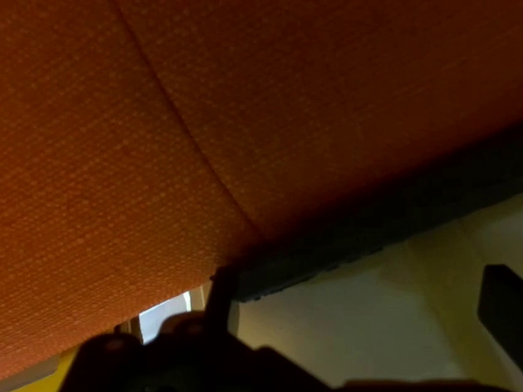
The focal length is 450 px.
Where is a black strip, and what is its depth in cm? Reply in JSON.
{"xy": [435, 191], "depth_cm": 17.2}
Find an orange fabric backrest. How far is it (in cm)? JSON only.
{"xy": [126, 141], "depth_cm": 16.1}
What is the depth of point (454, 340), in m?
0.189
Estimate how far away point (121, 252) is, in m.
0.183
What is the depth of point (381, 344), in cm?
20.1
